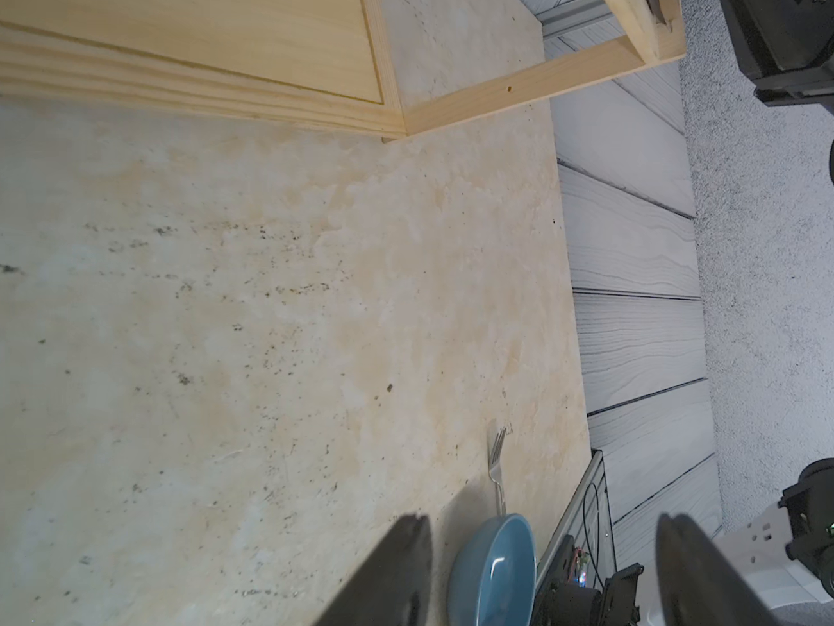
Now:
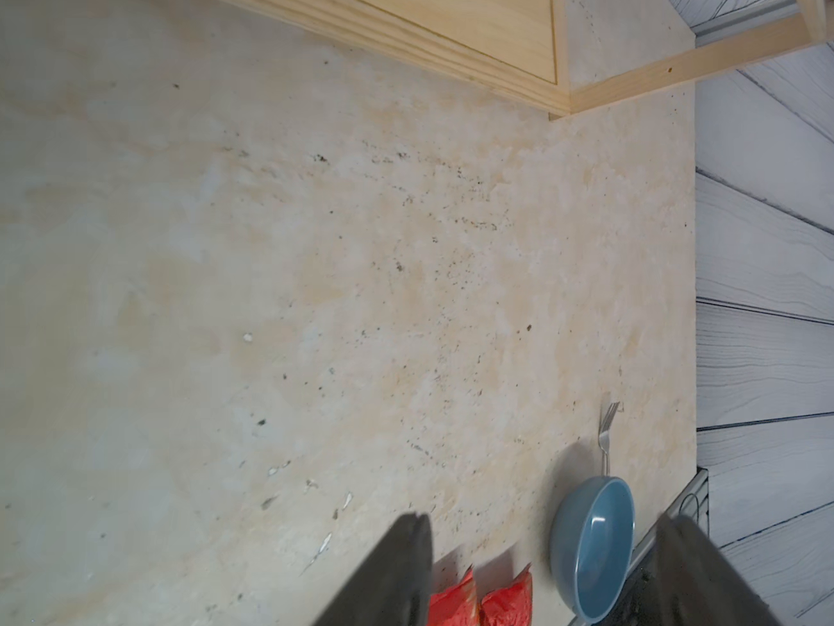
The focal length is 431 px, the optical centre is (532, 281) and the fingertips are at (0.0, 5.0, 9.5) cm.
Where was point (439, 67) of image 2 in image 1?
[199, 109]
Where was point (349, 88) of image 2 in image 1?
[46, 155]
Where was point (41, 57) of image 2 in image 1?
out of view
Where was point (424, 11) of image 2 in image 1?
[162, 35]
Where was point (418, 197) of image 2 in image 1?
[200, 279]
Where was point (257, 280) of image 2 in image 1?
out of view
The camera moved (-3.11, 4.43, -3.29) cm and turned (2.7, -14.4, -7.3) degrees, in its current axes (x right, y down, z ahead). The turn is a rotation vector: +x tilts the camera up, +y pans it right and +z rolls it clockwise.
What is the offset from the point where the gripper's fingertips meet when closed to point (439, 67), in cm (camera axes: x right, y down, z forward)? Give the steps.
Same point in image 1: (199, 109)
Lens distortion: small
Corrected for the turn = (199, 109) rotated by (-2.7, 14.4, 7.3) degrees = (369, 125)
Shift in x = 369 − 439 = -70 px
Pixels from centre = 369 − 532 = -163 px
Depth = (focal length × move right − pixels from centre × move ahead) / shift = (431 × (-3.11) − (-163) × (-3.29)) / (-70) = (-1340.41 − 536.27) / (-70) = -1876.68 / (-70) = 26.8 cm
Right of the camera ≈ -5.8 cm
Down from the camera ≈ -12.5 cm
Offset = (right, down, depth) − fingertips = (-5.8, -12.5, 26.8) − (0.0, 5.0, 9.5) = (-5.8, -17.5, 17.3) cm
Between the fingers? no
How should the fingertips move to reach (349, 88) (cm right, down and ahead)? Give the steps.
Same point in image 1: (46, 155)
Lens distortion: small
Corrected for the turn = (46, 155) rotated by (-2.7, 14.4, 7.3) degrees = (258, 157)
Shift in x = 258 − 349 = -91 px
Pixels from centre = 258 − 532 = -274 px
Depth = (focal length × move right − pixels from centre × move ahead) / shift = (431 × (-3.11) − (-274) × (-3.29)) / (-91) = (-1340.41 − 901.46) / (-91) = -2241.87 / (-91) = 24.6 cm
Right of the camera ≈ -10.5 cm
Down from the camera ≈ -10.3 cm
Offset = (right, down, depth) − fingertips = (-10.5, -10.3, 24.6) − (0.0, 5.0, 9.5) = (-10.5, -15.3, 15.1) cm
Between the fingers? no
